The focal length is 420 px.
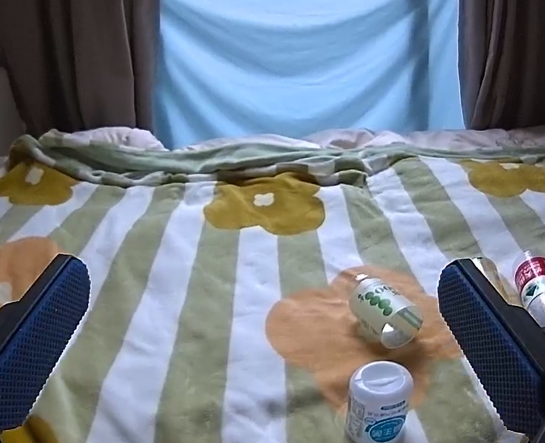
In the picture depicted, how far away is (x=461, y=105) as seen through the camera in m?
1.367

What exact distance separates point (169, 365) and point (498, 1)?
4.299ft

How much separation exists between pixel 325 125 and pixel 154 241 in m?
0.863

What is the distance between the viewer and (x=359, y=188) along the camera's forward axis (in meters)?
0.900

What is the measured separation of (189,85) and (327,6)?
541 mm

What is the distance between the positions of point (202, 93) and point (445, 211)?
3.049 ft

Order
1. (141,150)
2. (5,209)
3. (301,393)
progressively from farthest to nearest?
(141,150) → (5,209) → (301,393)

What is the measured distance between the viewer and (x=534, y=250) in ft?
2.060

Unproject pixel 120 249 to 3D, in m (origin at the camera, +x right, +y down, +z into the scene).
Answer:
(-0.267, 0.056, 0.712)

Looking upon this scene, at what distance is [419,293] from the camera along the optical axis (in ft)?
1.925

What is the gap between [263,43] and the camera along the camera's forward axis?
50.72 inches

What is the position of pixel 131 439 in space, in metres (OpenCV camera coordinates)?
(-0.144, 0.238, 0.382)

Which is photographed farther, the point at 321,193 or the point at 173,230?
the point at 321,193

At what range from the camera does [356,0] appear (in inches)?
48.55

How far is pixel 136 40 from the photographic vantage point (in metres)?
1.147

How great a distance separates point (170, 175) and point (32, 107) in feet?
2.062

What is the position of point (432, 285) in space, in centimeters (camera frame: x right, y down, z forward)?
(24.0, 10.4, 59.7)

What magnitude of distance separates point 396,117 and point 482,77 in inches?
13.65

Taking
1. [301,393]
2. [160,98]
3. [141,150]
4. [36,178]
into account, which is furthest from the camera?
[160,98]

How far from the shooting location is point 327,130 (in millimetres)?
1321

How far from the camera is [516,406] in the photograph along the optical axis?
0.073 m

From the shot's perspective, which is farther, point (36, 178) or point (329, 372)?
point (36, 178)
